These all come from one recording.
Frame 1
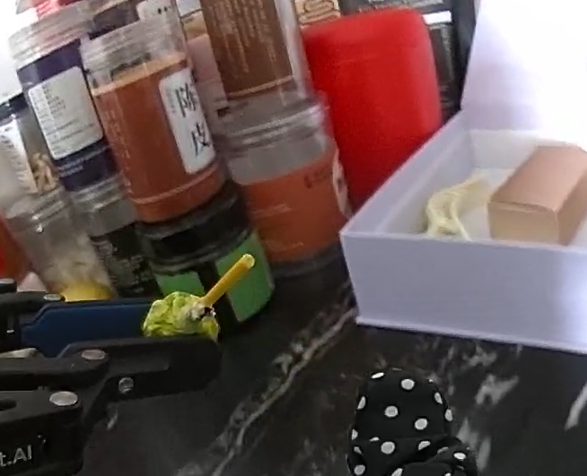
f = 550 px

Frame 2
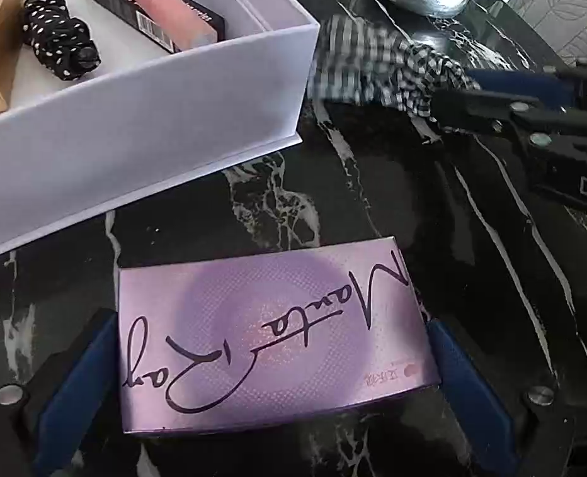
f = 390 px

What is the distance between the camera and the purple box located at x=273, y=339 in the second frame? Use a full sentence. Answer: Relative to the camera, the purple box located at x=273, y=339 in the second frame sits at a depth of 104 mm.
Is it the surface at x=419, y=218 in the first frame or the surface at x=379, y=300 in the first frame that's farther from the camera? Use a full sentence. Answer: Between the surface at x=419, y=218 in the first frame and the surface at x=379, y=300 in the first frame, the more distant from the lens is the surface at x=419, y=218 in the first frame.
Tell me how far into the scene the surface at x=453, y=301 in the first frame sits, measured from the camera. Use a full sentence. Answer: The surface at x=453, y=301 in the first frame appears at a camera distance of 273 mm.
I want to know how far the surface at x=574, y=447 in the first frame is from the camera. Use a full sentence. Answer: From where the picture was taken, the surface at x=574, y=447 in the first frame is about 195 mm away.
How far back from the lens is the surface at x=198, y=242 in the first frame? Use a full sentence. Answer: The z-distance from the camera to the surface at x=198, y=242 in the first frame is 321 mm.
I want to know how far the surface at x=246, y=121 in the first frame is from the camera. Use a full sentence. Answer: The surface at x=246, y=121 in the first frame appears at a camera distance of 351 mm.
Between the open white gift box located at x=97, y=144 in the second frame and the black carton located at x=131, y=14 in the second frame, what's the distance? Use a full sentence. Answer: Measured point to point, the open white gift box located at x=97, y=144 in the second frame and the black carton located at x=131, y=14 in the second frame are 110 mm apart.
